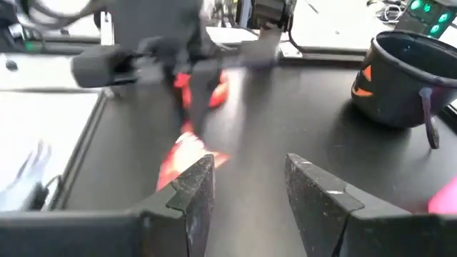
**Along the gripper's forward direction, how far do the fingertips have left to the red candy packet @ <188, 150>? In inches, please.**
3.9

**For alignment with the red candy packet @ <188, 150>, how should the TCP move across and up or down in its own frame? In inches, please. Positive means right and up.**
[-1.9, -1.6]

